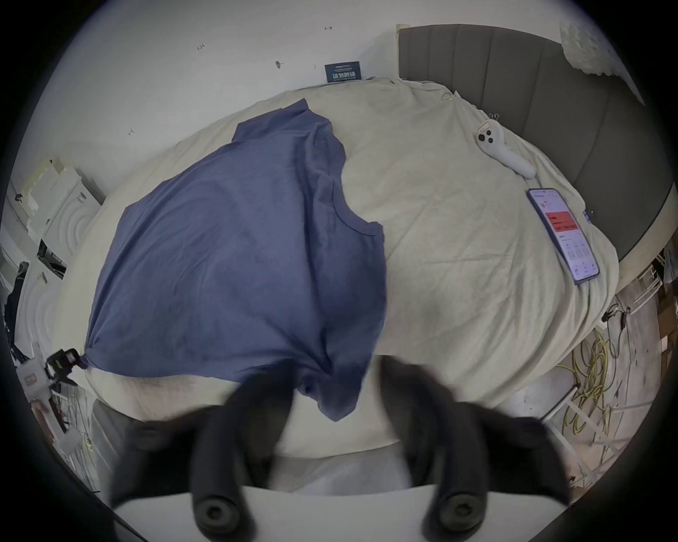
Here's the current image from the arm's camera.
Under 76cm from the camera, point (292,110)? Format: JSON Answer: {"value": true}
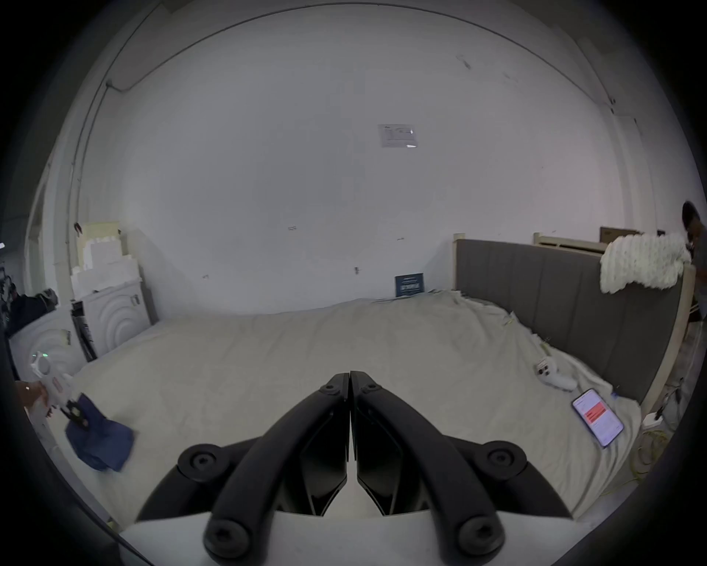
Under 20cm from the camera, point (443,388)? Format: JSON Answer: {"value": false}
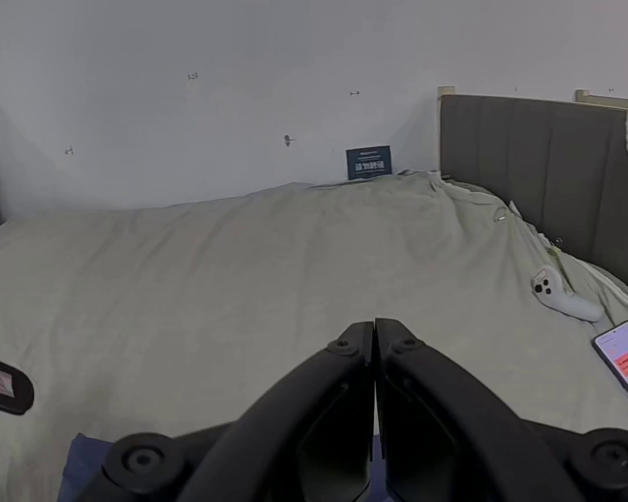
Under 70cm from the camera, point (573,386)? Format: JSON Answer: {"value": true}
